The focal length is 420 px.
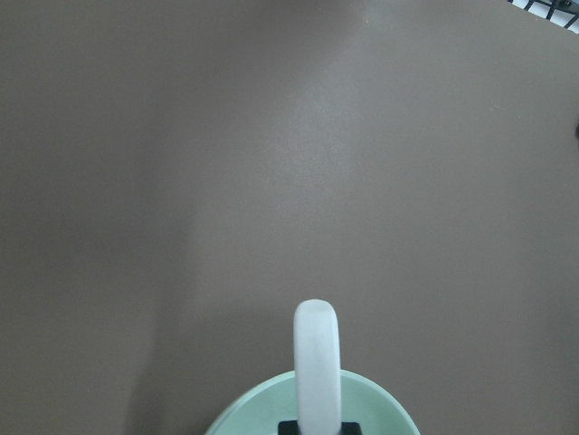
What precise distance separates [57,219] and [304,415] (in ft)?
0.604

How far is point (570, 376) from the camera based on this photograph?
0.342 m

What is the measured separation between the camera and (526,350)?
333 millimetres

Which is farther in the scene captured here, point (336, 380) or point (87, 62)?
point (87, 62)

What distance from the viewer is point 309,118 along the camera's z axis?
12.48 inches

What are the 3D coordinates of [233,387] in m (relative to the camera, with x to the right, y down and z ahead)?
(-0.033, 0.100, 0.251)

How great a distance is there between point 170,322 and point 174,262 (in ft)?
0.116

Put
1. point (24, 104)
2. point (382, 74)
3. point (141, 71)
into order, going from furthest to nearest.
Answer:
point (382, 74), point (141, 71), point (24, 104)

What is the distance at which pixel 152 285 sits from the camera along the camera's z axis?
9.82 inches

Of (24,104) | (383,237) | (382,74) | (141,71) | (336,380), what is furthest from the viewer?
(382,74)

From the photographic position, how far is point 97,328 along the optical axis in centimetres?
23.4

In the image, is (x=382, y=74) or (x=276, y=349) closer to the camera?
(x=276, y=349)

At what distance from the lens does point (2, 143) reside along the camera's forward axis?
0.240 metres

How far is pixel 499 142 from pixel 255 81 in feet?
0.753

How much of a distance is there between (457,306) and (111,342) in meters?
0.243

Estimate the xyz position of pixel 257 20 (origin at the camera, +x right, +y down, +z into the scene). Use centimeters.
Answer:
(-2.5, -15.3, 32.3)

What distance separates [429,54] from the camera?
37.8cm

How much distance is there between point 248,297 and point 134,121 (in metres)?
0.134

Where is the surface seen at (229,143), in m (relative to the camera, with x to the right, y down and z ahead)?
(-0.042, -0.052, 0.289)

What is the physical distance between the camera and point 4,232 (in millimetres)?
230

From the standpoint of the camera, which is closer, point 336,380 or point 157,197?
point 336,380

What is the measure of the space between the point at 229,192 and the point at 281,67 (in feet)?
0.362

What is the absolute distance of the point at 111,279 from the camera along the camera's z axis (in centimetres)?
24.3
